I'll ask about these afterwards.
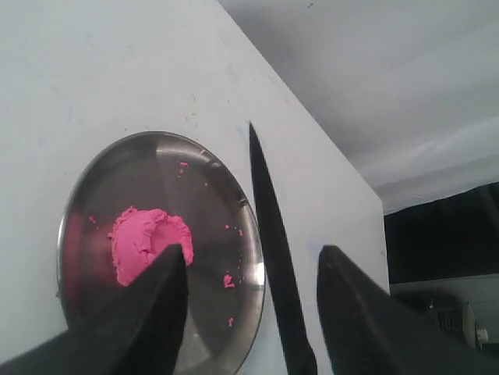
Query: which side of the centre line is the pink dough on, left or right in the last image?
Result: Left
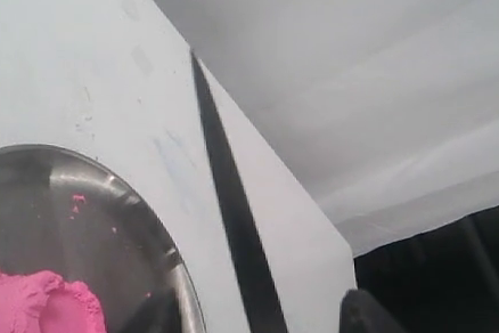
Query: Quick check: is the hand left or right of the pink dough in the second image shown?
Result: Right
